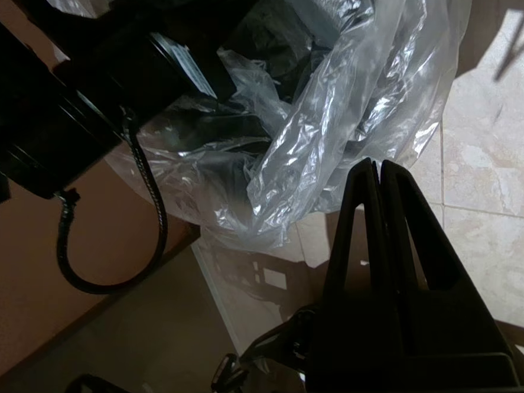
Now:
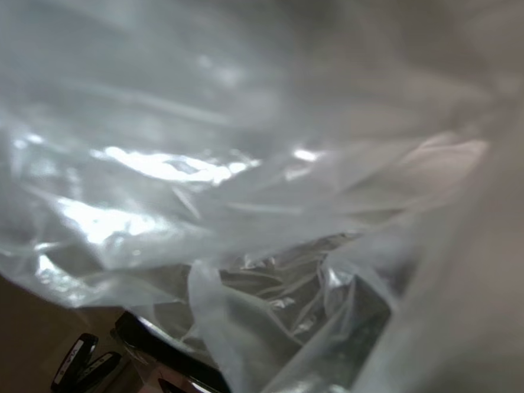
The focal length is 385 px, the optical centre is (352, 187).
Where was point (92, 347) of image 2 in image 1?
[232, 363]
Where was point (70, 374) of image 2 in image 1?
[221, 379]
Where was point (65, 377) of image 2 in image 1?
[218, 380]
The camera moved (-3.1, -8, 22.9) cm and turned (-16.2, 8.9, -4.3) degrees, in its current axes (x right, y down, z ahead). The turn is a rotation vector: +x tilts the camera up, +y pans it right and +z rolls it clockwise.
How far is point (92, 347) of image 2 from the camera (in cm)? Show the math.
Same point in image 1: (232, 363)
Lens distortion: small
With the camera's turn undone = (232, 363) rotated by (16.2, -8.9, 4.3) degrees = (166, 239)
Disparity in y = 239 - 347 = -108 px
Pixels from centre = 239 - 187 = 52 px
Depth = (focal length * move down - pixels from centre * move ahead) / disparity = (385 * (-8) - 52 * 22.9) / (-108) = (-3080 - 1190.8) / (-108) = -4270.8 / (-108) = 39.5 cm
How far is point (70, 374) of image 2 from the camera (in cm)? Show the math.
Same point in image 1: (221, 379)
Lens distortion: small
With the camera's turn undone = (221, 379) rotated by (16.2, -8.9, 4.3) degrees = (156, 253)
Disparity in y = 253 - 374 = -121 px
Pixels from centre = 253 - 187 = 66 px
Depth = (focal length * move down - pixels from centre * move ahead) / disparity = (385 * (-8) - 66 * 22.9) / (-121) = (-3080 - 1511.4) / (-121) = -4591.4 / (-121) = 37.9 cm
